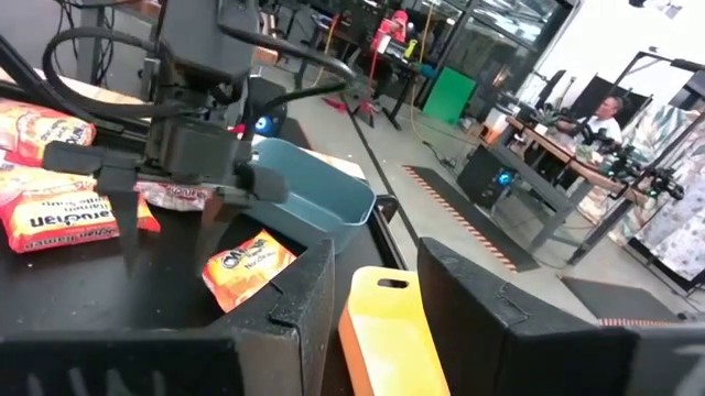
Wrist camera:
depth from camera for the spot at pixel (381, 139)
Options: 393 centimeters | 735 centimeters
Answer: 393 centimeters
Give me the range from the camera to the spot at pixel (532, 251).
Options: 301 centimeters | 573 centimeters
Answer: 301 centimeters
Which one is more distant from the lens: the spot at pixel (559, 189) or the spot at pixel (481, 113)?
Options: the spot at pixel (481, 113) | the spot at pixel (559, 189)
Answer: the spot at pixel (481, 113)
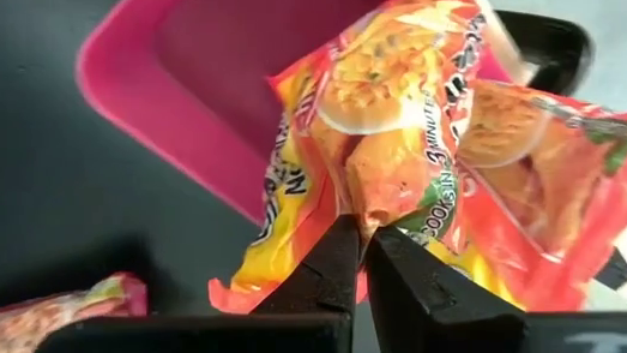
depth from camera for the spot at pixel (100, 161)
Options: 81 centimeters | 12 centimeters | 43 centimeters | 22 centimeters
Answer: 22 centimeters
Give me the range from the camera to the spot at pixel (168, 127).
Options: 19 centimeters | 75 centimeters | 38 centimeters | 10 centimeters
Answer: 19 centimeters
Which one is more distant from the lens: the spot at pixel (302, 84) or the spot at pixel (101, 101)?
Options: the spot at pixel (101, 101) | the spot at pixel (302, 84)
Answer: the spot at pixel (101, 101)
